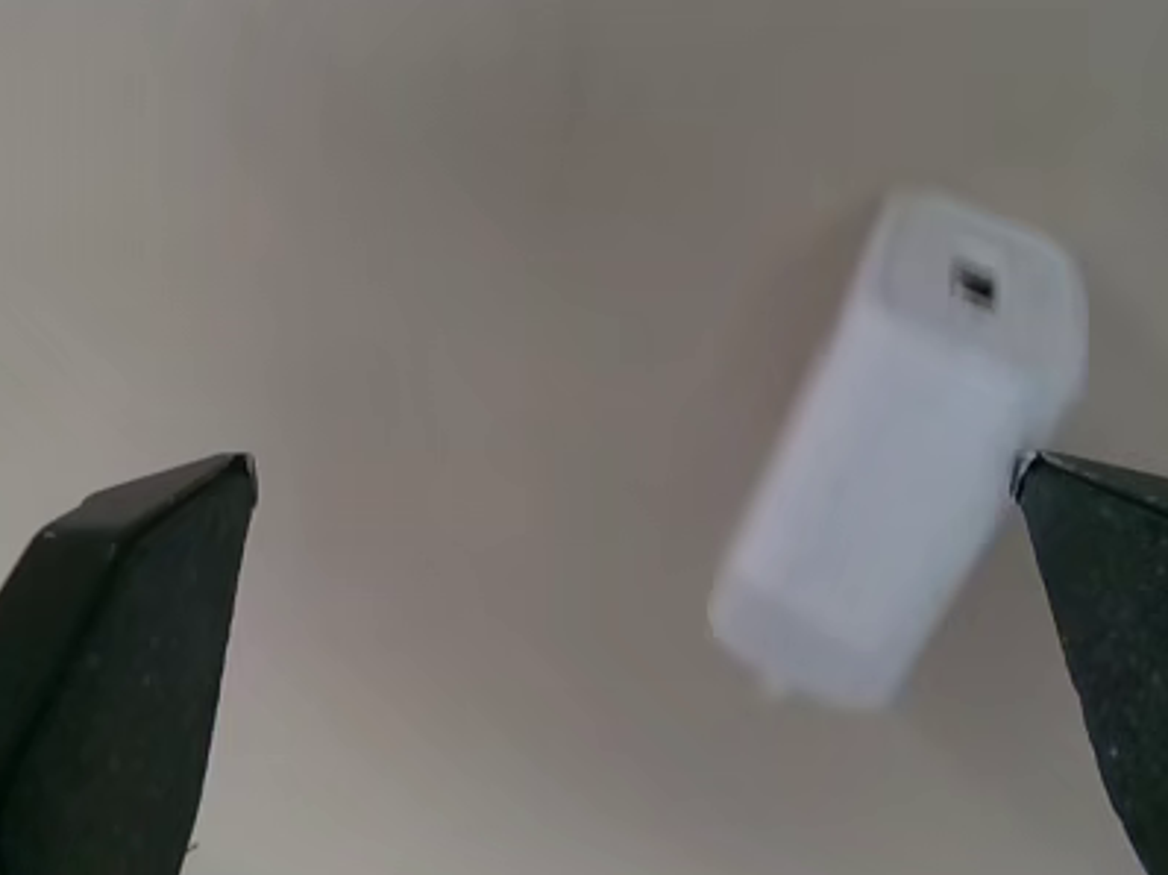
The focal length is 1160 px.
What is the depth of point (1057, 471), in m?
0.098
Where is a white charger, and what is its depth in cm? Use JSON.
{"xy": [899, 447], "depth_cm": 11.2}
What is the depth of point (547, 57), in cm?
13.2
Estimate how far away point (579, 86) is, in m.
0.132
